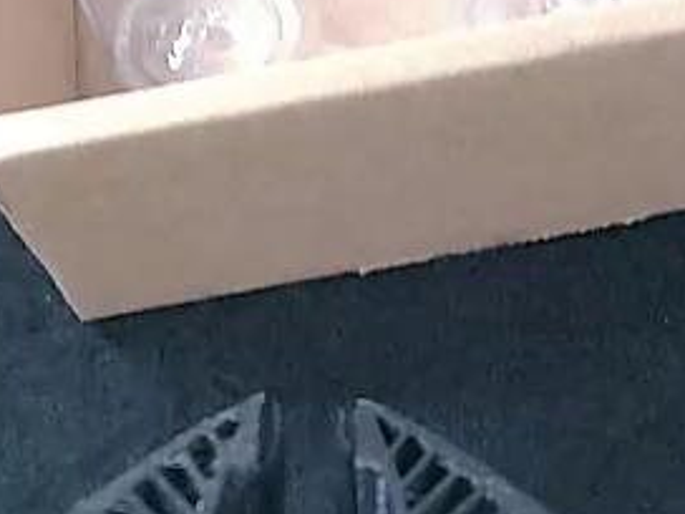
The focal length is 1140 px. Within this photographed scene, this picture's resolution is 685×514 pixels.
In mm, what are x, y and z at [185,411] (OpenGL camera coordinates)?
(-25, -25, -185)

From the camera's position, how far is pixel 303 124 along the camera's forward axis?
0.16 metres

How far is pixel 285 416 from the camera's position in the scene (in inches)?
7.24

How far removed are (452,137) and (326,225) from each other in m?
0.03

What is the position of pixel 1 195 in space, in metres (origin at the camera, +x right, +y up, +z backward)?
(-0.047, 0.009, -0.161)

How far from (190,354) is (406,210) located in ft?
0.14

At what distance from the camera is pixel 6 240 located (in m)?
0.20

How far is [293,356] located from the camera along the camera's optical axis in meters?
0.19

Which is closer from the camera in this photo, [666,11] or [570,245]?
[666,11]

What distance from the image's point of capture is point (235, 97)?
152 mm

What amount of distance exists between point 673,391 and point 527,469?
0.03m

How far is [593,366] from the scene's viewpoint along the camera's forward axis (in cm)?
18.1

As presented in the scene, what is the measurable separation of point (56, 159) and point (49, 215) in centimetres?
1.3

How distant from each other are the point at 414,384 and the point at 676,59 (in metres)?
0.07

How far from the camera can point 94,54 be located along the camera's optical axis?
0.21 m

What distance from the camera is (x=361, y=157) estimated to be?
0.539 feet

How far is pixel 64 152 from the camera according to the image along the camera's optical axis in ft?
0.51

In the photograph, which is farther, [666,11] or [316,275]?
[316,275]

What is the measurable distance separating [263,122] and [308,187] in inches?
0.70

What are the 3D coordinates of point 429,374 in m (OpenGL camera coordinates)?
(0.014, -0.019, -0.184)
